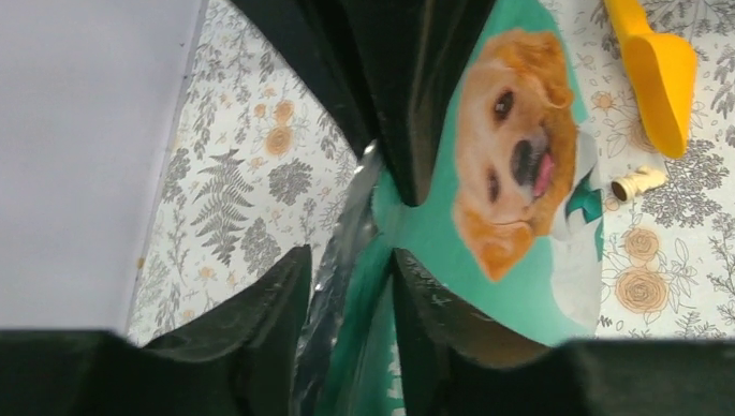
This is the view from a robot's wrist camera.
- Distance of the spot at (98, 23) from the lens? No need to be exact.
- Looks like 57 cm.
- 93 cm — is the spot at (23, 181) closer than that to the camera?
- yes
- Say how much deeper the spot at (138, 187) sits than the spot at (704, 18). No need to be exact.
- I'd say 21 cm.
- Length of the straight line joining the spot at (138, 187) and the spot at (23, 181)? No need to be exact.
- About 16 cm.
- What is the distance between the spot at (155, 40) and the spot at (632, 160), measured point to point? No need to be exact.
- Just about 63 cm.
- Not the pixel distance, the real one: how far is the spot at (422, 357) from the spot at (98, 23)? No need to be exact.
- My estimate is 65 cm.
